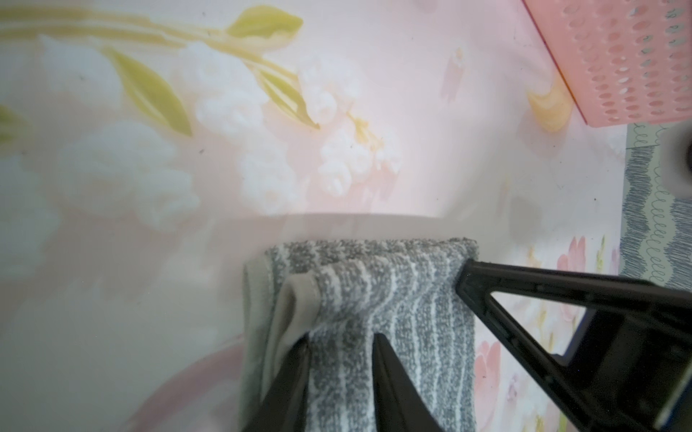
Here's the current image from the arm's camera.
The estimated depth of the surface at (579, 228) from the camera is 29.8 centimetres.
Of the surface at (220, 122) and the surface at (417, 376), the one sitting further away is the surface at (417, 376).
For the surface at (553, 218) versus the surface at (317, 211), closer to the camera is the surface at (317, 211).
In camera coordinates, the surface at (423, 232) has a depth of 14.4 centimetres.
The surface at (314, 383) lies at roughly 9.3 centimetres from the camera.
